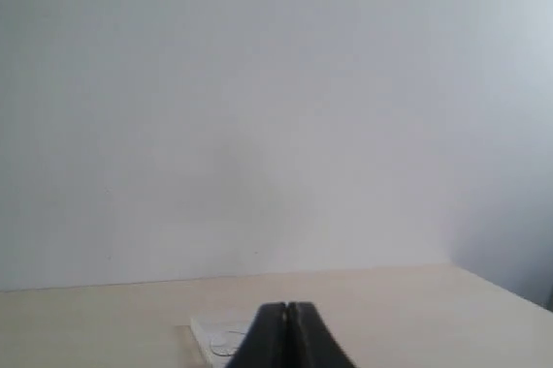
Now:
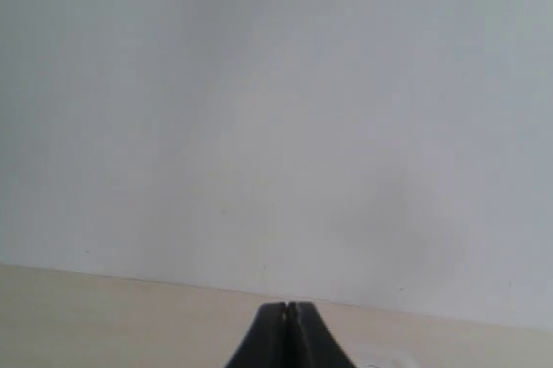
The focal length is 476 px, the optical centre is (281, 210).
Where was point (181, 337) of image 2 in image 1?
[16, 347]
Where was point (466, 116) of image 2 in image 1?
[290, 78]
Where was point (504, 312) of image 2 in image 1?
[351, 257]
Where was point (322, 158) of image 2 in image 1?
[153, 132]
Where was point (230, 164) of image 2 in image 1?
[47, 149]
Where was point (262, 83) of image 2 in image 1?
[68, 56]
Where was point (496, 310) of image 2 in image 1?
[343, 256]
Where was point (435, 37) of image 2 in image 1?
[247, 0]
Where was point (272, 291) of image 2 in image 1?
[122, 279]
